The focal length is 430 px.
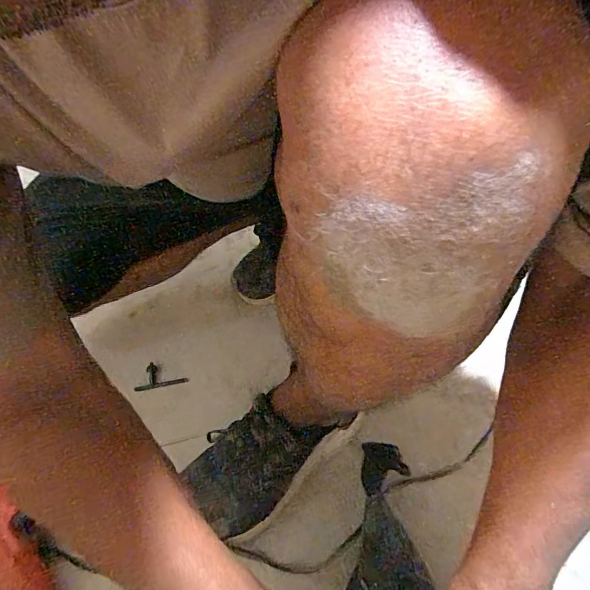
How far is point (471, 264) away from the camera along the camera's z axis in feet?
0.465

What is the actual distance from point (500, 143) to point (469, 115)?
1.2 centimetres

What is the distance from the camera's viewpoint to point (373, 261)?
0.476 feet

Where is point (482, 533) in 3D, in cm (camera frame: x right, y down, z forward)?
(12.7, 16.1, 28.8)

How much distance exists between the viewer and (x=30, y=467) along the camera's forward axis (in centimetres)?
27.3

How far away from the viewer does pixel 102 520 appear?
290 millimetres

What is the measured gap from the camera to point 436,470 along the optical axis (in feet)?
1.726

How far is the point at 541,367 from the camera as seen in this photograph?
26.1 centimetres

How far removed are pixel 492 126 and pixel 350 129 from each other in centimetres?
4.0

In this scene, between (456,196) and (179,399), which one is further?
(179,399)

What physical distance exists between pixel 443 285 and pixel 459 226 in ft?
0.074

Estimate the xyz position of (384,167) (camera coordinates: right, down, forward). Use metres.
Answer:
(0.027, -0.039, 0.130)

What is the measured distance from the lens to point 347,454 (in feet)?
1.742

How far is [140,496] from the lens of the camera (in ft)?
1.018

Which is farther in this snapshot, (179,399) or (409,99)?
(179,399)

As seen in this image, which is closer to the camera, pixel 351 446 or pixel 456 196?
pixel 456 196

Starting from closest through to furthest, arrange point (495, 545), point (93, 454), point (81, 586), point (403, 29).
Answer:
point (403, 29), point (495, 545), point (93, 454), point (81, 586)

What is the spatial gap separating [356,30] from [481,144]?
0.050 metres

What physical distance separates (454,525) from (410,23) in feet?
1.694

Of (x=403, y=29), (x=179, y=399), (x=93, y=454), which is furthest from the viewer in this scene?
(x=179, y=399)

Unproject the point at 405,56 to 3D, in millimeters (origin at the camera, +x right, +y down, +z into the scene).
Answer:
(31, -68, 122)

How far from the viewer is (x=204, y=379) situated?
636 millimetres

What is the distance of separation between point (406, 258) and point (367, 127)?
4.3cm
